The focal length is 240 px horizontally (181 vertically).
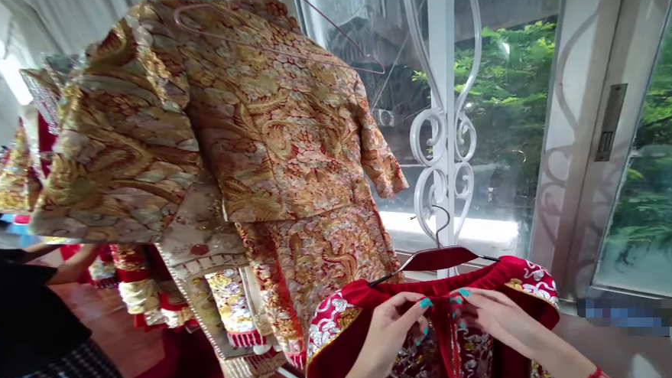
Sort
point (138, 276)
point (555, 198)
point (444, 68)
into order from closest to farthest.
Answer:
point (444, 68) → point (555, 198) → point (138, 276)

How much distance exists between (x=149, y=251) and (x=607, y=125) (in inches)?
41.74

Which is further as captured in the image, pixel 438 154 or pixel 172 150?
pixel 172 150

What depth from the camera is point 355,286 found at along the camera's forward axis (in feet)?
1.12

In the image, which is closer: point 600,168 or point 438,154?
point 438,154

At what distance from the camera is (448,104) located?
0.34 metres

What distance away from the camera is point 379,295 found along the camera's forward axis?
1.094 ft

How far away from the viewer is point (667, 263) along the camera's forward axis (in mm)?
343

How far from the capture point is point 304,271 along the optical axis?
559 mm

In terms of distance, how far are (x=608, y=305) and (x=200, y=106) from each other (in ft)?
3.20

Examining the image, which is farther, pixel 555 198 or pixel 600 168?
pixel 555 198

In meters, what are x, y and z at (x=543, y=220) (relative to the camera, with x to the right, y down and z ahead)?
(0.515, 0.097, 0.495)

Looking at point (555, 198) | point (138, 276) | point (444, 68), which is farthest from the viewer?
point (138, 276)

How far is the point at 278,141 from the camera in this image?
517 mm

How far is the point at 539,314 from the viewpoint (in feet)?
1.00

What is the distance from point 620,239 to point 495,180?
76.64 inches

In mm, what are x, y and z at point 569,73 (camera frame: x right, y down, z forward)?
(447, -306, 412)

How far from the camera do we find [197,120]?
45.9 centimetres

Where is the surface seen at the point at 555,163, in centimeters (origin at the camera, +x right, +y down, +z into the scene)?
(49.2, -8.5, 45.9)

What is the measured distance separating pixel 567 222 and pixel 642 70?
40.2cm

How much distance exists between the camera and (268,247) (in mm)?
533

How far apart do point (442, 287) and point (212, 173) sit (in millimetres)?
471

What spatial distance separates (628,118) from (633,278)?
507 mm
